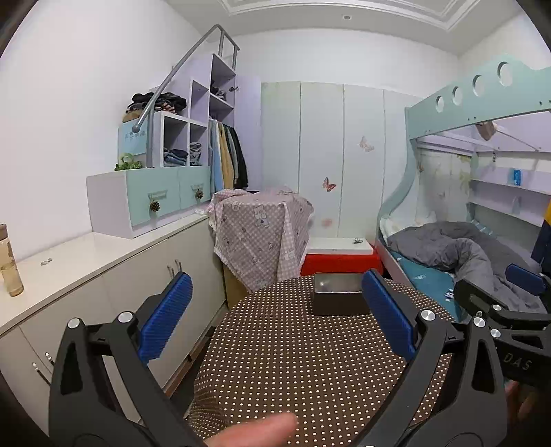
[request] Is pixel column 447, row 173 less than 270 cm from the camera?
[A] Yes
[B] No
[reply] [A]
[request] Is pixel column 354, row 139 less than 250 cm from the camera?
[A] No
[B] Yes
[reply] [B]
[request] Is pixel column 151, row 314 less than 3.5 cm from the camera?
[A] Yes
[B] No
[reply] [B]
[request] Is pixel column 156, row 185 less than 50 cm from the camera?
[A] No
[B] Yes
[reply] [A]
